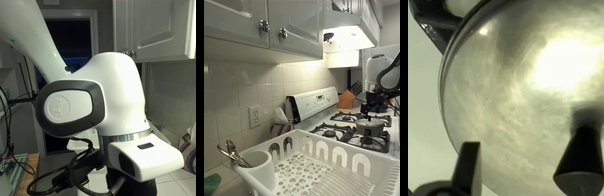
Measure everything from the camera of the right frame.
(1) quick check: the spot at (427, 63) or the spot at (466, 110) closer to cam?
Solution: The spot at (466, 110)
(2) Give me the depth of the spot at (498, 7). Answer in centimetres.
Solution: 17.3 cm
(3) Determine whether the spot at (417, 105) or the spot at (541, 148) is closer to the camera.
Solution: The spot at (541, 148)
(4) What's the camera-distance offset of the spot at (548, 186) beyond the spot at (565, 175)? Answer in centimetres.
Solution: 5.3 cm
